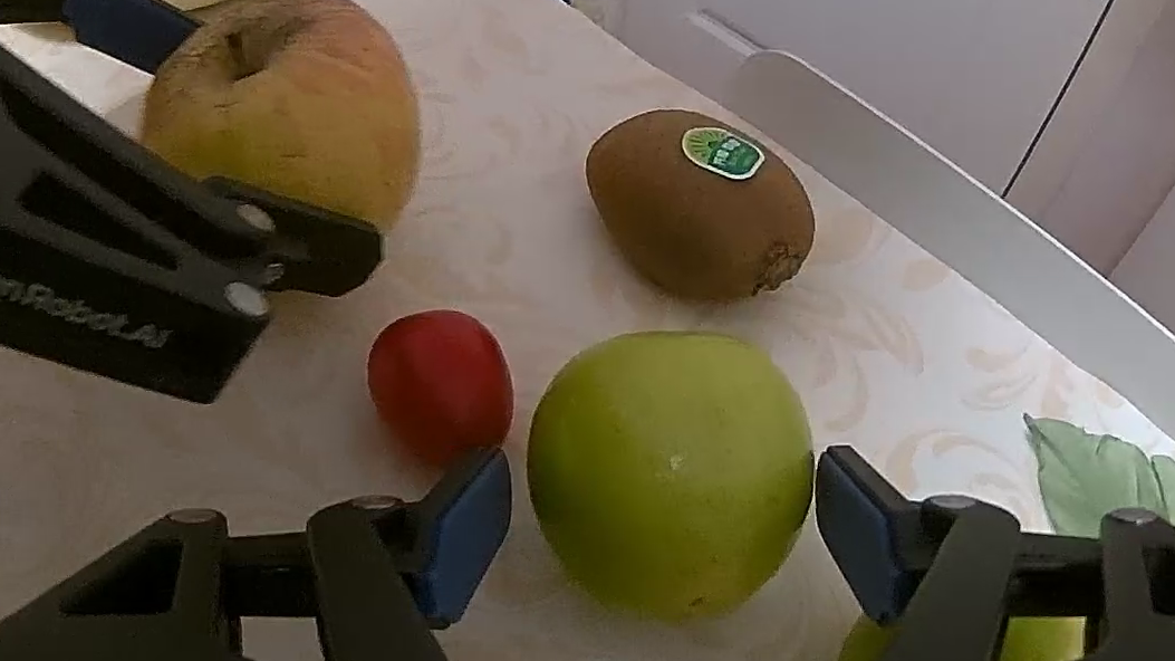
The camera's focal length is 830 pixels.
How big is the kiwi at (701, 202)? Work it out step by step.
Real size: about 5.6 cm
Edge pixels: (646, 113), (757, 293)
Size in pixels = sqrt((757 - 646)^2 + (293 - 113)^2) = 211 px
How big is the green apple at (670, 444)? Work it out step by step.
Real size: about 4.6 cm
Edge pixels: (670, 332), (670, 619)
Size in pixels = 619 - 332 = 287 px
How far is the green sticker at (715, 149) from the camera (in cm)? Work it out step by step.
Real size: about 2.1 cm
Edge pixels: (683, 135), (757, 168)
Size in pixels = sqrt((757 - 683)^2 + (168 - 135)^2) = 81 px
Depth = focal length * real size / size in pixels = 830 * 2.1 / 81 = 21.5 cm
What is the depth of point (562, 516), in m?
0.125
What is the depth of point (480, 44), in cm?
28.0
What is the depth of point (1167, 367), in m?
0.196
